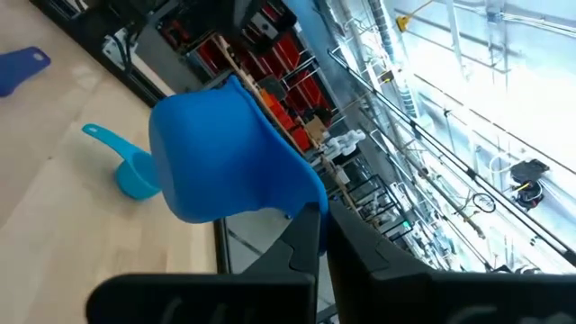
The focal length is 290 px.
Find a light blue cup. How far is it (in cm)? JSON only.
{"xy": [137, 176], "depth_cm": 40.3}
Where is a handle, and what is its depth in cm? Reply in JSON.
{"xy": [119, 144], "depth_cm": 40.4}
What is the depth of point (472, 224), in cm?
464.1
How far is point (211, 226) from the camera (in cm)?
57.2
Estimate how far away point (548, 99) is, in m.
2.739
